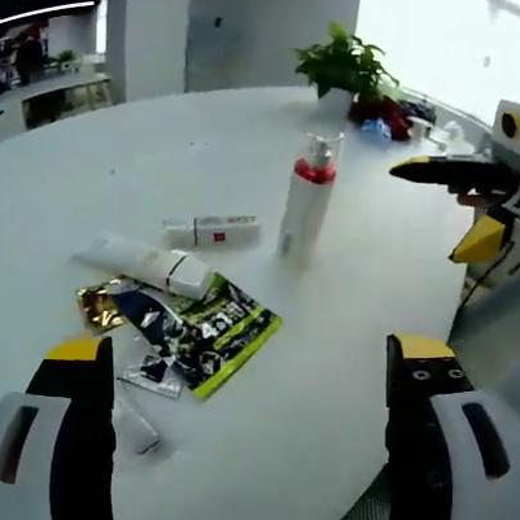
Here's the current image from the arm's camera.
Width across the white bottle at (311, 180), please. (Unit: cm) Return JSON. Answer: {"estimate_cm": 4.2}
